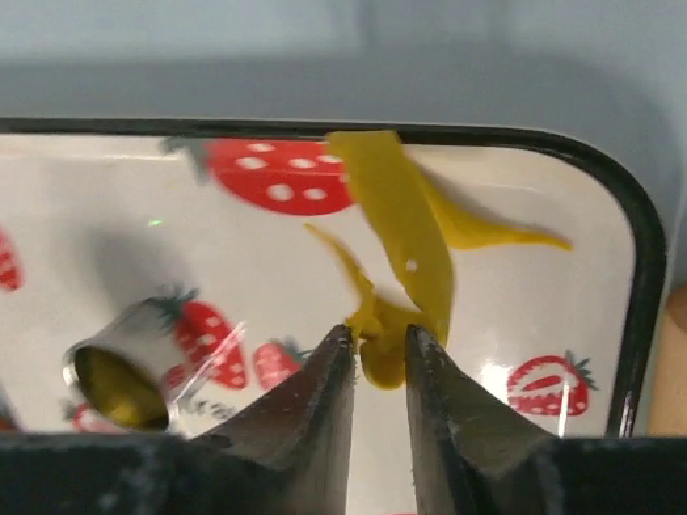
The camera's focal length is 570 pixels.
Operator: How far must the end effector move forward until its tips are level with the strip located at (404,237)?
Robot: Looks like 0.020 m.
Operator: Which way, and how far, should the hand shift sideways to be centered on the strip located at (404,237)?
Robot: 0.007 m to the right to line up with the strip located at (404,237).
